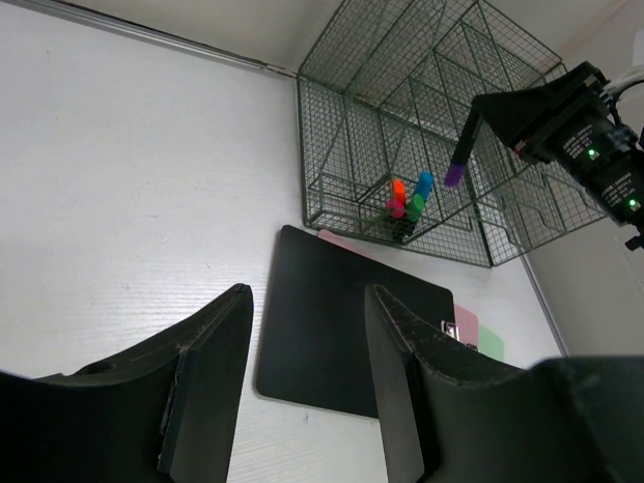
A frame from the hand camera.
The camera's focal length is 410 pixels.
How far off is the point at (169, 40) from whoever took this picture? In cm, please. 57.7 cm
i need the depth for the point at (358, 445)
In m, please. 0.451 m
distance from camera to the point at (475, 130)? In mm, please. 478 mm
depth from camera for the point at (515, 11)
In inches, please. 26.9 in
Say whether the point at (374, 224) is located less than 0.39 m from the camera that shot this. No
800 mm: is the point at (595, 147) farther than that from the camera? No
